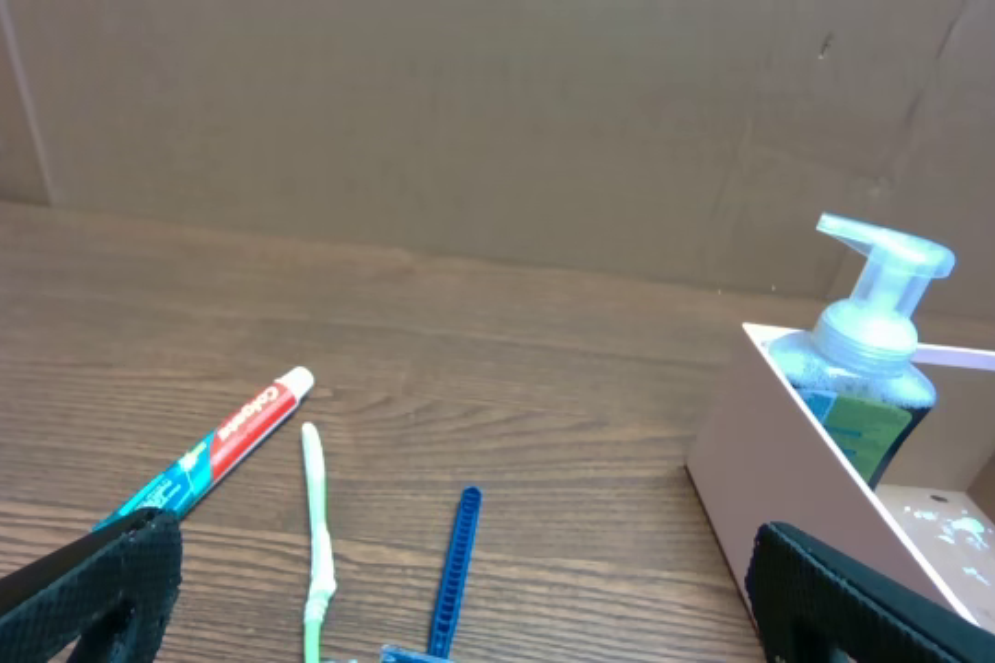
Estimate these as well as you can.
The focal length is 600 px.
In the image, the toothpaste seen at x=179, y=487 is, relative to the bottle seen at x=842, y=361, on the left.
Looking at the image, the toothpaste seen at x=179, y=487 is positioned relative to the bottle seen at x=842, y=361 in this vertical direction: down.
